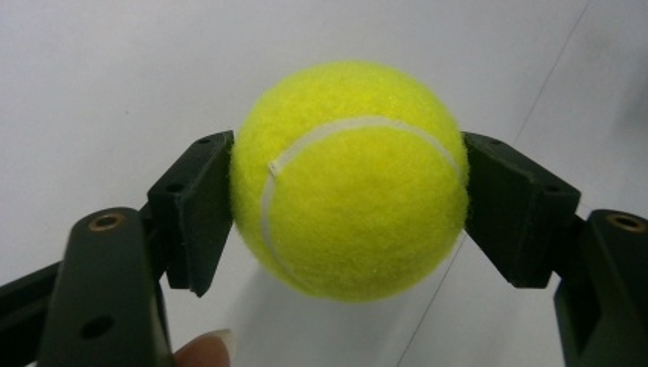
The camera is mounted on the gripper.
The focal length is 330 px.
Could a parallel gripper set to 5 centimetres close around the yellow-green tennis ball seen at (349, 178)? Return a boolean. false
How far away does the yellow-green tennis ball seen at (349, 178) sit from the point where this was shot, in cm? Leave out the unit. 8.0
